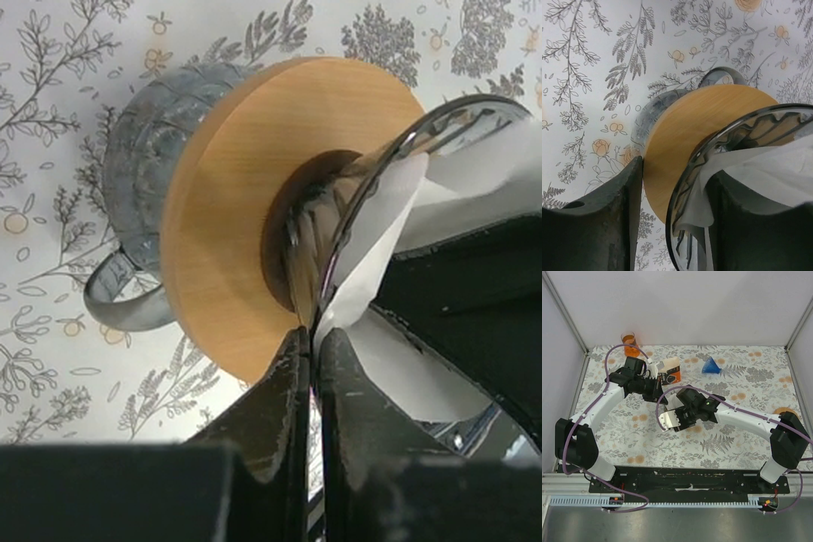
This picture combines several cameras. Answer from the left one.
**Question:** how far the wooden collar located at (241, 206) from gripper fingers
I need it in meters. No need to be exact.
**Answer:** Approximately 0.05 metres.

